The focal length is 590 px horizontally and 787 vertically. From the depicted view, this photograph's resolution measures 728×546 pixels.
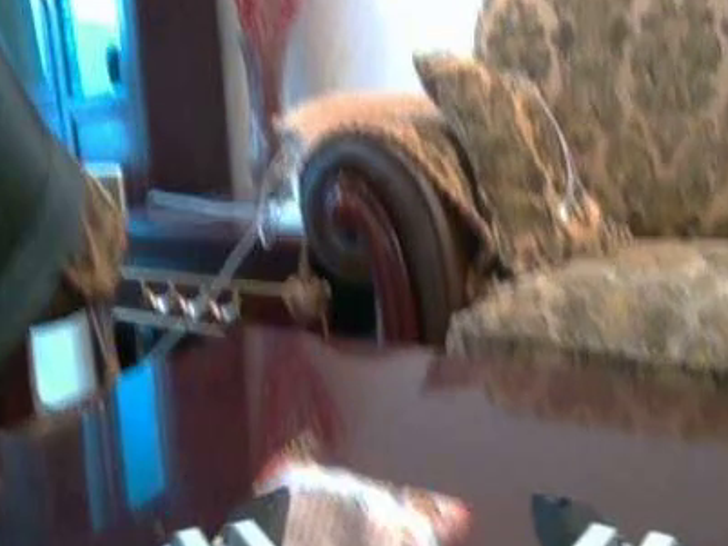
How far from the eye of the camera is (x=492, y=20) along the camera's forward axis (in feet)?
4.973

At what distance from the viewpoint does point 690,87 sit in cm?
127.8

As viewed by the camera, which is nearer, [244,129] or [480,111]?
[480,111]

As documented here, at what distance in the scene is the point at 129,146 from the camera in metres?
2.116

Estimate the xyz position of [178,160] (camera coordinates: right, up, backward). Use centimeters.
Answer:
(-68.8, 31.2, -222.1)

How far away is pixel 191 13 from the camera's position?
2.257 meters

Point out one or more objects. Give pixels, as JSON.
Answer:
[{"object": "crumpled pale paper wad", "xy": [360, 516]}]

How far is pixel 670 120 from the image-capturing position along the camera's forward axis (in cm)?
129.1

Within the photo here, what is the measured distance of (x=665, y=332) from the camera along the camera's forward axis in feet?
2.663

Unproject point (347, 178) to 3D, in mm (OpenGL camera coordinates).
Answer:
(-30, 128, -1089)

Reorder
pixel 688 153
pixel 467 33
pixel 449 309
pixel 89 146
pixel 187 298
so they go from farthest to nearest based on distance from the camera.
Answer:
pixel 89 146 → pixel 467 33 → pixel 187 298 → pixel 688 153 → pixel 449 309

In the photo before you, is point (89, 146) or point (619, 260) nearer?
point (619, 260)

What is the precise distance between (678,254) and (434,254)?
18.61 inches

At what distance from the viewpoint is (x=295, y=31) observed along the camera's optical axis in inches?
87.16

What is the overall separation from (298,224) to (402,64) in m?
0.863

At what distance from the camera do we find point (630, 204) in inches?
51.68

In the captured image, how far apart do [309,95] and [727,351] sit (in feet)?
5.555

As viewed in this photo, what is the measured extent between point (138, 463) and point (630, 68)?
4.201 feet
